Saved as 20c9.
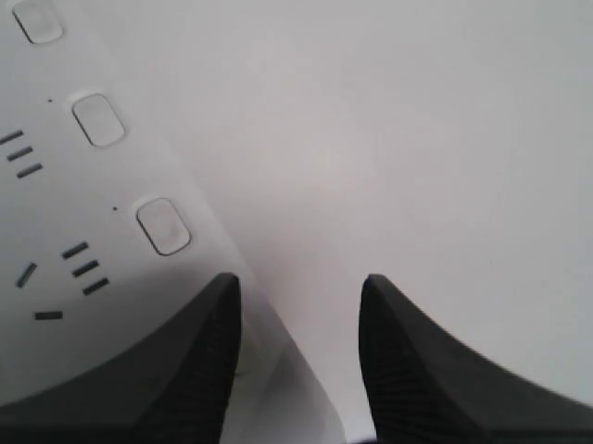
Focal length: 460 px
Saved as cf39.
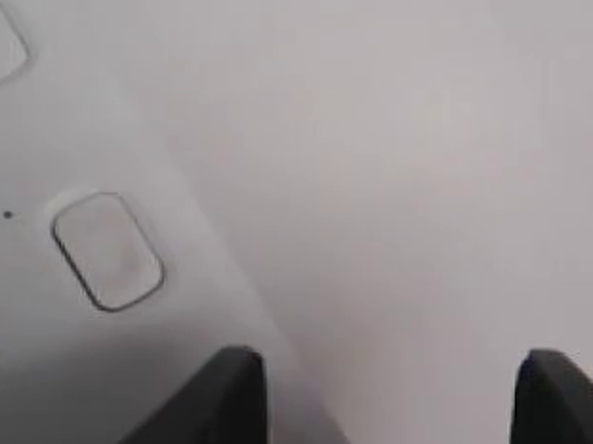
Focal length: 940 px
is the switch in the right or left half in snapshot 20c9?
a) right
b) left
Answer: b)
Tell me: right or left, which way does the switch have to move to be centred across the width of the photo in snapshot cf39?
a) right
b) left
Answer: a)
